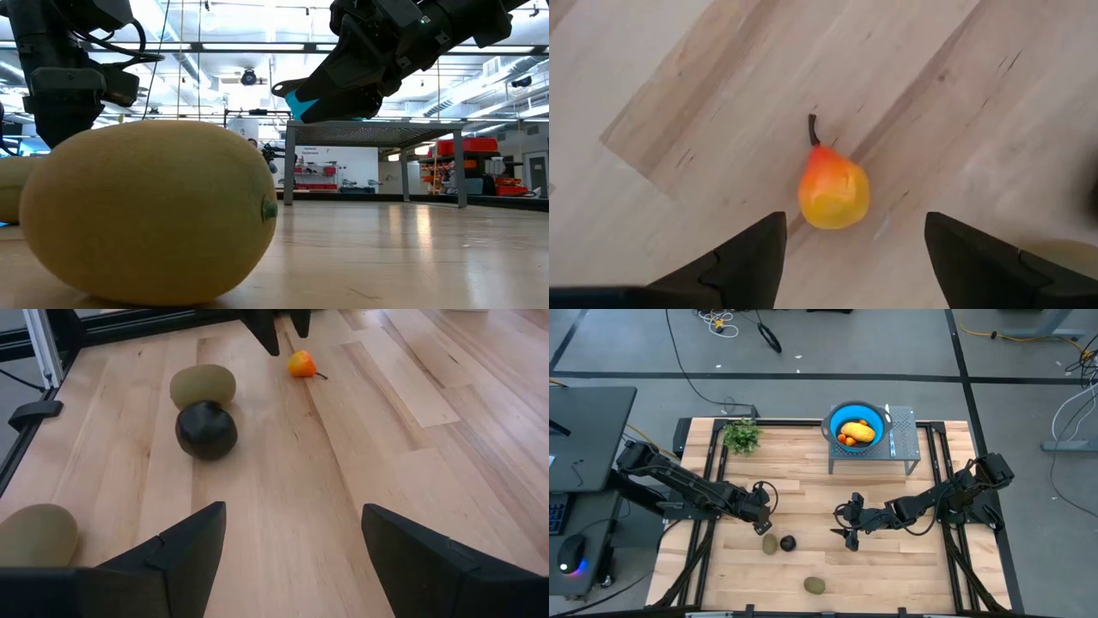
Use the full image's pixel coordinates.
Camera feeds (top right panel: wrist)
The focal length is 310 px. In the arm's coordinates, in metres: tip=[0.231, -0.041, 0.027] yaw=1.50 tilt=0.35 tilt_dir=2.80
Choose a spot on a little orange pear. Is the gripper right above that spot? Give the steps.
Little orange pear: pixel (832, 189)
Going straight down, the gripper lands at: (851, 221)
Gap right in the image ≈ -0.008 m
Gap up in the image ≈ 0.013 m
Image right, in the arm's axes = (cos(yaw), sin(yaw)) = (cos(1.50), sin(1.50)) = (0.071, 0.997)
Image up, in the arm's axes = (-sin(yaw), cos(yaw)) = (-0.997, 0.071)
Move = gap right × image right + gap up × image up = -0.008 × (0.071, 0.997) + 0.013 × (-0.997, 0.071) = (-0.014, -0.007) m
Goal = tip + move = (0.231, -0.041) + (-0.014, -0.007) = (0.217, -0.048) m
Distance to move = √((-0.014)² + (-0.007)²) = 0.016 m
Lined up (within 0.02 m)? 0.016 < 0.02, so yes
